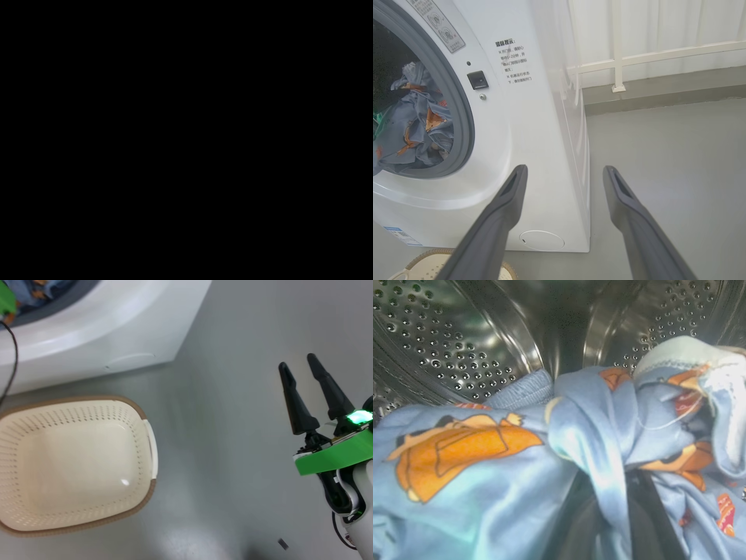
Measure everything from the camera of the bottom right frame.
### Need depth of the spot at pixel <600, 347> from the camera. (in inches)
Approximately 13.4 in.

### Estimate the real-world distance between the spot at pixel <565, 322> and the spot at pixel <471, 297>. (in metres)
Approximately 0.105 m.

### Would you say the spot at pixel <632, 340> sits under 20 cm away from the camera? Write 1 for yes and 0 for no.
0

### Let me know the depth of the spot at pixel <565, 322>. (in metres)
Approximately 0.328 m.

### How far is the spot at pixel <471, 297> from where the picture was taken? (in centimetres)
Approximately 31.9 cm.

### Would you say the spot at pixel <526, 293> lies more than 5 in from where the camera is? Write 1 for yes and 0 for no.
1

